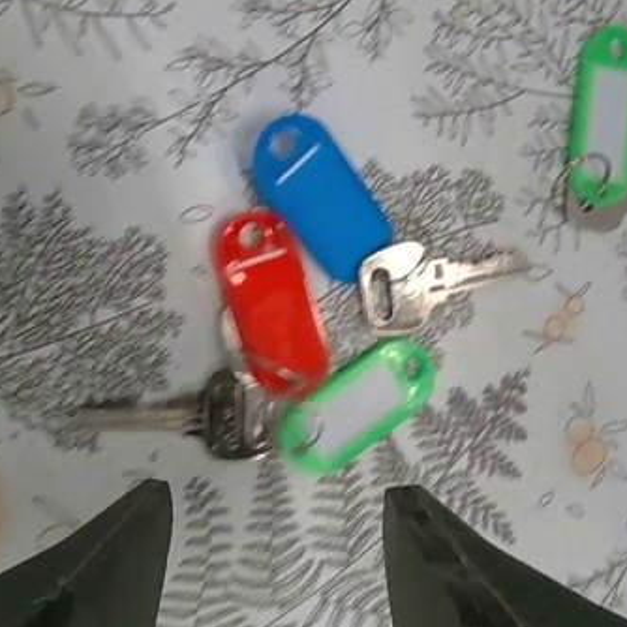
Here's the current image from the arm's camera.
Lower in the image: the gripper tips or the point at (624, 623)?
the point at (624, 623)
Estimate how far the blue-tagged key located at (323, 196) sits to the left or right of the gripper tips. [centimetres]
right 1.2 centimetres
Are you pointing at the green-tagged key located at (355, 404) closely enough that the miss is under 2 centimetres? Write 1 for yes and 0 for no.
0
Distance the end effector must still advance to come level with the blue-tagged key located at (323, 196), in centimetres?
about 7.6 centimetres
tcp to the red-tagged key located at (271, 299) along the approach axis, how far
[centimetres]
about 5.9 centimetres
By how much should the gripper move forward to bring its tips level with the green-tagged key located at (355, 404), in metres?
about 0.048 metres
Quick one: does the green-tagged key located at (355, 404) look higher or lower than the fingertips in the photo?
higher
